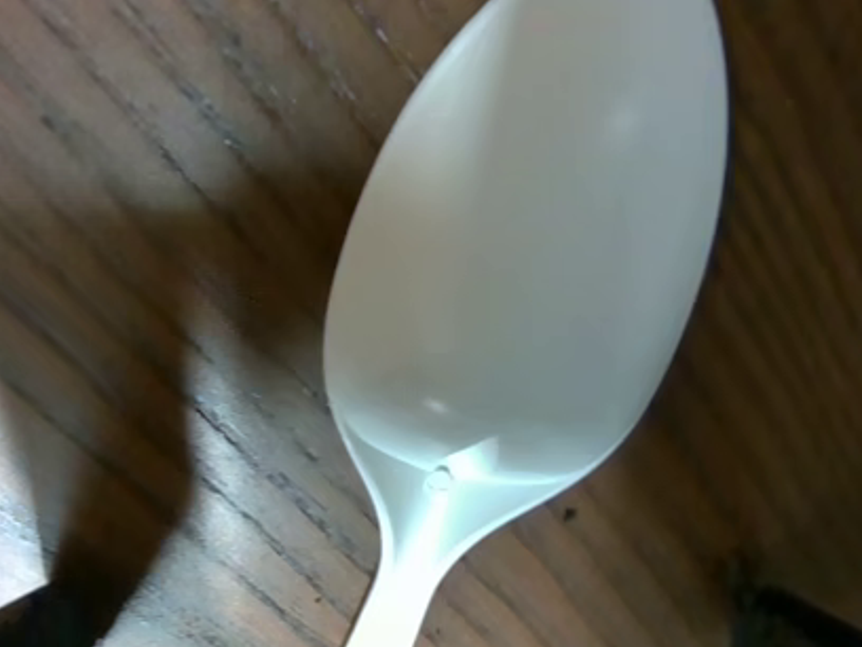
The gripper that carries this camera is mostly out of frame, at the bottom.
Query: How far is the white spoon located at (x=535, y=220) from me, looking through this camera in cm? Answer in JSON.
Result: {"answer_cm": 7.3}
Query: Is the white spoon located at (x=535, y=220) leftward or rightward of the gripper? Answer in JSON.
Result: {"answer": "right"}
